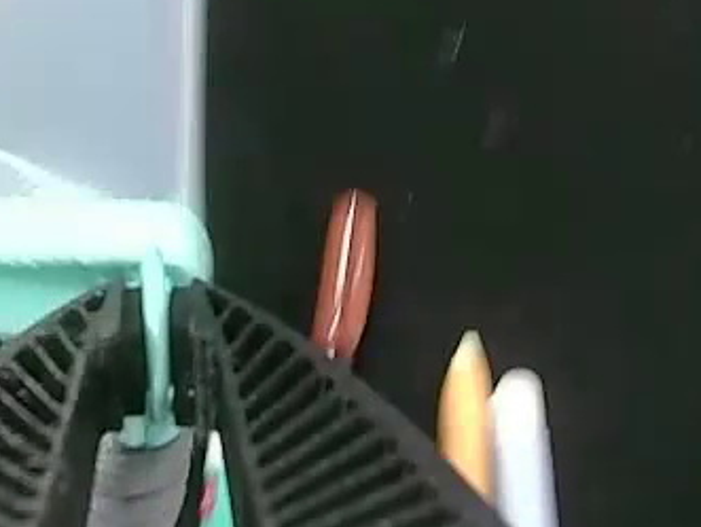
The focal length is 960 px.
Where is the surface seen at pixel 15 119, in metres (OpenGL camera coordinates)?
(-0.086, 0.037, -0.238)

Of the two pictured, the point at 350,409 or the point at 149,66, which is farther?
the point at 149,66

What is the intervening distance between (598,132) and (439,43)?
0.185 feet

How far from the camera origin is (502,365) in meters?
0.27

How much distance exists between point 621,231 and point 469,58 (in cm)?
6.9

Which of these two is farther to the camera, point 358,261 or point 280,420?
point 358,261

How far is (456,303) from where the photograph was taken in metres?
0.27

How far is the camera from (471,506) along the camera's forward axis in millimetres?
94

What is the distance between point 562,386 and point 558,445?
16mm

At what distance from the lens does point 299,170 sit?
26.9 centimetres

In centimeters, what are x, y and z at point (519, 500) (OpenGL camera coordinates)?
(4.0, -5.7, -24.5)

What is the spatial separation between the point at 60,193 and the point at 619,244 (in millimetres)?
163

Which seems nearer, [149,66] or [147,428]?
[147,428]

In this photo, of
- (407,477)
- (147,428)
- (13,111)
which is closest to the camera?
(407,477)

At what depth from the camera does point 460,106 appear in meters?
0.30

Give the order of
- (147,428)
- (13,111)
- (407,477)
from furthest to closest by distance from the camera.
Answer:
(13,111), (147,428), (407,477)

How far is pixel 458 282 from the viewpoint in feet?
0.89

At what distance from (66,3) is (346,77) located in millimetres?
85

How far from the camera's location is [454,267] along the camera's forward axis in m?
0.27

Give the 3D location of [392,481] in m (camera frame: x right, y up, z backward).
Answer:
(0.004, -0.021, -0.097)

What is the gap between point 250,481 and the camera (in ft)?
0.32

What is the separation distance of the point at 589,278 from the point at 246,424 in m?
0.20

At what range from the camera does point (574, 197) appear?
0.969 ft
